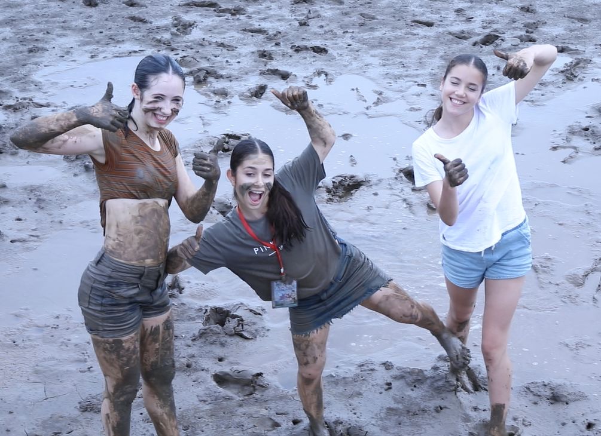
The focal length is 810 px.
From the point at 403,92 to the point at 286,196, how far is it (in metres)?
5.71

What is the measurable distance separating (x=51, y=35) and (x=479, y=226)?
8859 millimetres

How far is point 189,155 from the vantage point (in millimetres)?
7711

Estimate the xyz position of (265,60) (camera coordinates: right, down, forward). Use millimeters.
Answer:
(-432, -1968, 10109)

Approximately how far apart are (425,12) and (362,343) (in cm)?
768

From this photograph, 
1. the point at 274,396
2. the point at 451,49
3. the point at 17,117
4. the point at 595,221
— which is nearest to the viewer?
the point at 274,396

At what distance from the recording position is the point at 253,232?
12.1 feet

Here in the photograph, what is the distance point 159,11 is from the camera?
1195 cm

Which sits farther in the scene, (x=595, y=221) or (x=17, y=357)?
(x=595, y=221)

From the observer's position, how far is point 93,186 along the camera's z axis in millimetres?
7238

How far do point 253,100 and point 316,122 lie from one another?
5292 mm

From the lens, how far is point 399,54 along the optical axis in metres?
10.3

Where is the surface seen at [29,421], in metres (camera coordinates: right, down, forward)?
(-1.50, 1.13, 4.50)

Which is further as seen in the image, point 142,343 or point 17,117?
point 17,117

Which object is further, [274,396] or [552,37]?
[552,37]

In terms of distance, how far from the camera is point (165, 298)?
381 cm

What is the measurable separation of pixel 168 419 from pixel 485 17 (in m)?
9.01

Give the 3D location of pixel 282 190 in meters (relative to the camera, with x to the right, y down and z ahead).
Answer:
(-0.08, -0.12, 3.70)

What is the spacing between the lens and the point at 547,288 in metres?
5.68

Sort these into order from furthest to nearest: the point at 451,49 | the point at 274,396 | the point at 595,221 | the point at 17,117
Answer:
the point at 451,49
the point at 17,117
the point at 595,221
the point at 274,396

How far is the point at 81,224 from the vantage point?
6.64 meters

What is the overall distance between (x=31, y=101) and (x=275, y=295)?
20.3 feet

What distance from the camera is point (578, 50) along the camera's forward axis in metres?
10.2
